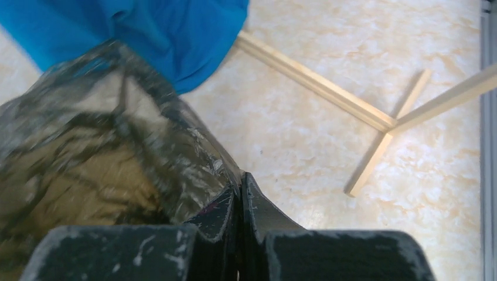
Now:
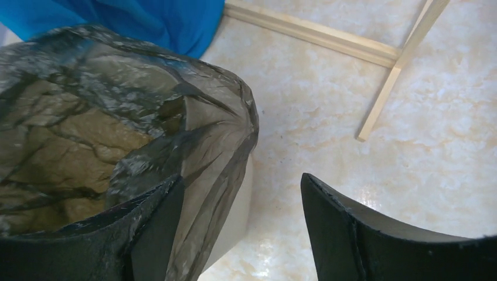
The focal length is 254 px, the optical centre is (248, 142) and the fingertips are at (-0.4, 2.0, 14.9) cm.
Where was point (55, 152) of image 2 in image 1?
[58, 196]
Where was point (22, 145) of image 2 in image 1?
[33, 194]
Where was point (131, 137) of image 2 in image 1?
[134, 174]
